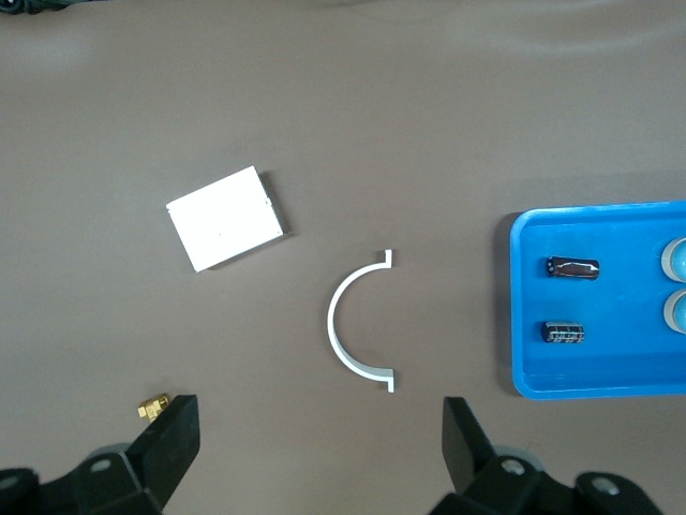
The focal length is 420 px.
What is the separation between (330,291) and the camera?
0.59 metres

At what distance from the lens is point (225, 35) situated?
56.6cm

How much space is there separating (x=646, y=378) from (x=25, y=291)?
901mm

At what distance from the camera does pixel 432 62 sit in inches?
22.24

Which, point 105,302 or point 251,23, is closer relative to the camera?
point 251,23

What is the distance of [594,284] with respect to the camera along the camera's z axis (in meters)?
0.59

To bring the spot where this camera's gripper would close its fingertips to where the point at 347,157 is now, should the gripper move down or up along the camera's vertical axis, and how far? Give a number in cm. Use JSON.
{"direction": "up", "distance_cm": 20.8}

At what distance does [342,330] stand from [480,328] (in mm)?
199

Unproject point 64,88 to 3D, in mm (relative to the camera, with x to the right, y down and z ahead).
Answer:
(-394, -243, 576)

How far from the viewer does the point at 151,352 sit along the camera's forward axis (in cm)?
60.6

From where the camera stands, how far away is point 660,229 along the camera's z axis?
0.58 meters

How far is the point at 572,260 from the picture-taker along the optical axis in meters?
0.56

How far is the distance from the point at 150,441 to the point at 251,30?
0.58 m

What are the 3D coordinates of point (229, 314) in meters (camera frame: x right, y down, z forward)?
(-0.168, 0.076, 0.600)

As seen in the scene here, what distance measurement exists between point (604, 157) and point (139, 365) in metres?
0.73

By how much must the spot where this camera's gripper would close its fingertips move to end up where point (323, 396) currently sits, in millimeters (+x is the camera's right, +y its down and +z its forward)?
(-24, 134, 443)

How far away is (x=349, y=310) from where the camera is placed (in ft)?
1.96

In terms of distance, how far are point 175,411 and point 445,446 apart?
0.309 ft

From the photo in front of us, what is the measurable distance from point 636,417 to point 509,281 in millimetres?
278

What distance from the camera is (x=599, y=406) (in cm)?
60.2

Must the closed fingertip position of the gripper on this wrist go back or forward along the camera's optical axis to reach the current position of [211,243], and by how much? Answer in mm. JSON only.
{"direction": "forward", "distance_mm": 390}

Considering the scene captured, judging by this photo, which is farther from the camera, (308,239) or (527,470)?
(308,239)

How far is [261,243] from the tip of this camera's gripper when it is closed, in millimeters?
412

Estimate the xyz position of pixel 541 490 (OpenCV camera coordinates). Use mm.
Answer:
(47, 55, 99)
